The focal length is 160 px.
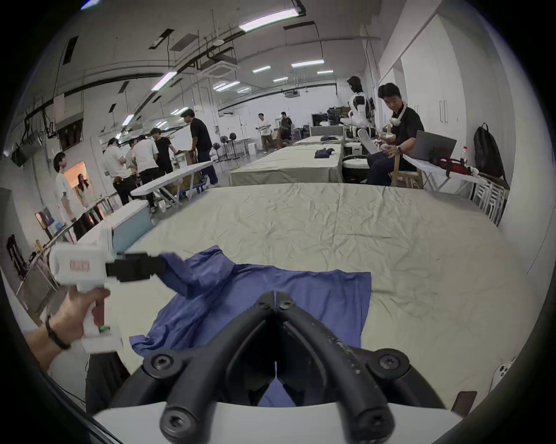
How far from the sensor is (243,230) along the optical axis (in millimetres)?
659

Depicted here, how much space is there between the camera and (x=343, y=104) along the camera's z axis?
18.987 feet

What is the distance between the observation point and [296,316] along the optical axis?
0.075 meters

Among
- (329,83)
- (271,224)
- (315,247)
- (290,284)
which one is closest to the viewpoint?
(290,284)

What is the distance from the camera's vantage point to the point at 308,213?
69.1 cm

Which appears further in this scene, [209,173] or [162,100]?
[162,100]

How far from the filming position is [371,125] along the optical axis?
5.737 ft

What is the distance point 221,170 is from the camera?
4.685 meters

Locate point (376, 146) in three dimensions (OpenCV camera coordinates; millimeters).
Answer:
(1318, -1022, 1786)

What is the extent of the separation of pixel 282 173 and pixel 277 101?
23.217ft

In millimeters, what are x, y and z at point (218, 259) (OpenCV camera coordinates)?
(-175, 107, 450)

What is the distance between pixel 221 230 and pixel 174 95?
32.536ft

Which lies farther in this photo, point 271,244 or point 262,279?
point 271,244

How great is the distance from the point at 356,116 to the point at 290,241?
2053 mm

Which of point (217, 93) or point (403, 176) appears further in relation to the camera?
point (217, 93)

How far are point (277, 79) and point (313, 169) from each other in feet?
24.526

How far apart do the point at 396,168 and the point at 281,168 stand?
1048mm

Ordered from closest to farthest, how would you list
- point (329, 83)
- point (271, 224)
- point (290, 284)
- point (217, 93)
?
point (290, 284) → point (271, 224) → point (329, 83) → point (217, 93)

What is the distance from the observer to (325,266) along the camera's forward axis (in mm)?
436

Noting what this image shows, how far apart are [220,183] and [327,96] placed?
639.5 centimetres

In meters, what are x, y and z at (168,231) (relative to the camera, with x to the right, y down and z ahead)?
(-0.582, 0.049, 0.743)

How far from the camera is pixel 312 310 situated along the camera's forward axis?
32.8cm

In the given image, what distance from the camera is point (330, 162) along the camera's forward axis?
146.7 centimetres
